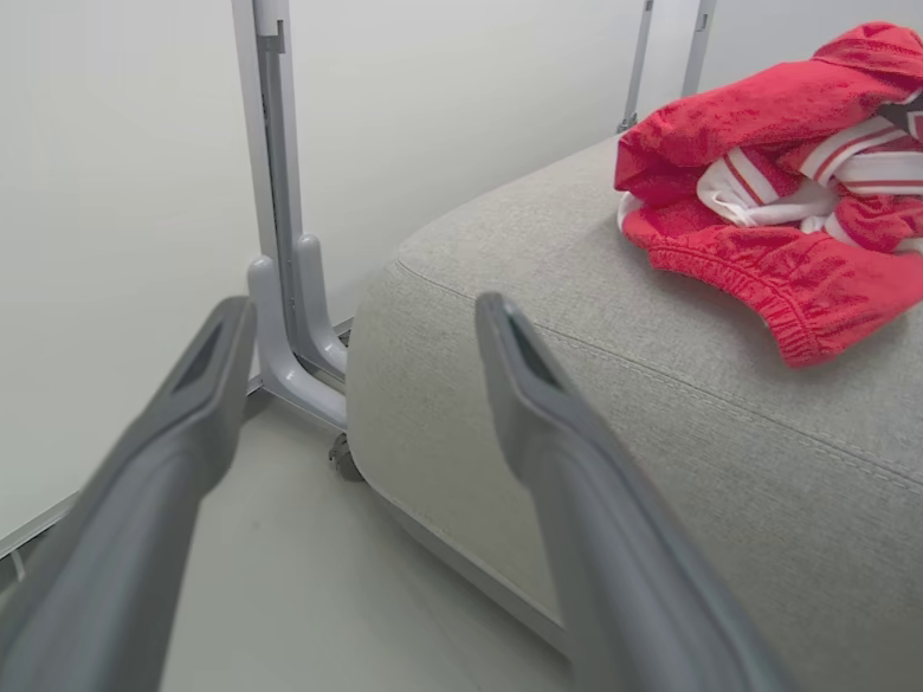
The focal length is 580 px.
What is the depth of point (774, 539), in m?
0.289
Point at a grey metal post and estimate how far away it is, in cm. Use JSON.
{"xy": [276, 157], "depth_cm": 68.2}
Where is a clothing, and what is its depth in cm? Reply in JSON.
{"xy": [785, 252], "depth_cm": 31.5}
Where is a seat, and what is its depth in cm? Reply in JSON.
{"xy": [808, 526], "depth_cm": 28.0}
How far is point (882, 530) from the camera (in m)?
0.261
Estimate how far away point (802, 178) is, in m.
0.354
